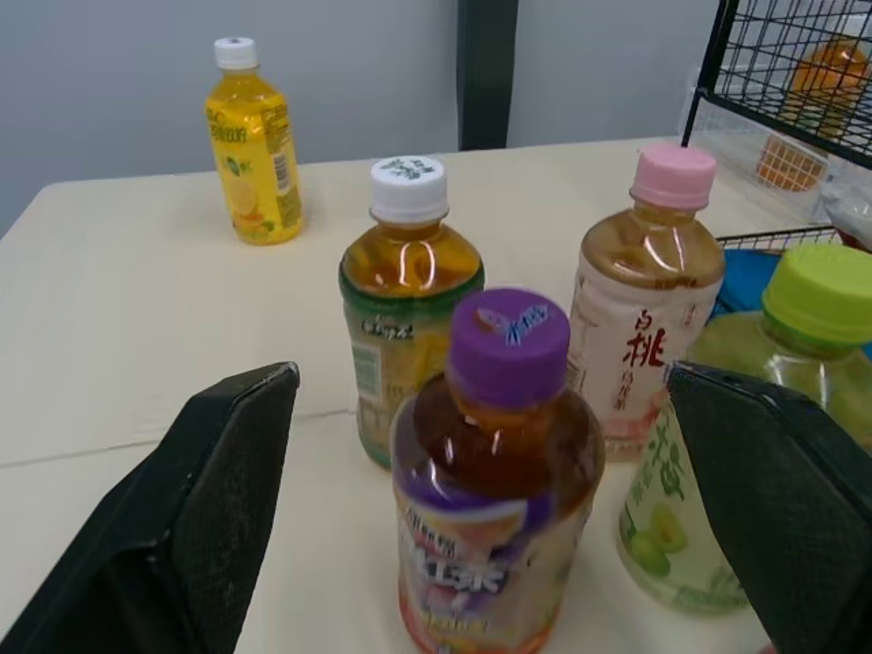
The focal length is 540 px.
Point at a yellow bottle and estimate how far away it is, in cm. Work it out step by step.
Location: (247, 112)
Edges: (234, 38), (268, 243)
Size in the image = √((268 − 234)² + (243 − 38)²) = 208 px
True size ≈ 15.5 cm
Depth = focal length × true size / size in the image = 540 × 15.5 / 208 = 40.2 cm
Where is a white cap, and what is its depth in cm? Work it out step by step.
Location: (410, 184)
Edges: (371, 190), (446, 190)
Size in the image = 446 − 371 = 75 px
True size ≈ 2.8 cm
Depth = focal length × true size / size in the image = 540 × 2.8 / 75 = 20.2 cm
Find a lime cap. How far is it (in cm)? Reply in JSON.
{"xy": [819, 292], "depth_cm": 14.4}
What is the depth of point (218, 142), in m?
0.409
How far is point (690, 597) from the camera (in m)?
0.209
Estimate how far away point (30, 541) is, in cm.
24.6
